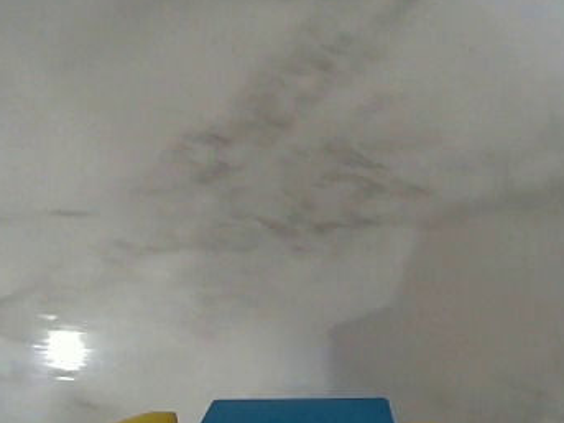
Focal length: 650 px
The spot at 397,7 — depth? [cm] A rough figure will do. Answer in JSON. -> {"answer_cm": 13}
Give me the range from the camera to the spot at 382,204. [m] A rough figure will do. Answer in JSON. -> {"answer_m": 0.14}
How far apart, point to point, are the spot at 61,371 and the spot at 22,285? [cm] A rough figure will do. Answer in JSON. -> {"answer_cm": 2}
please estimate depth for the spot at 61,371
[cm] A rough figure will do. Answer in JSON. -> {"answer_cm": 15}
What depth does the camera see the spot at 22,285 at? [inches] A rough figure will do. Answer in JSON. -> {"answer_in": 6}
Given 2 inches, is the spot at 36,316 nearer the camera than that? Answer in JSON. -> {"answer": false}
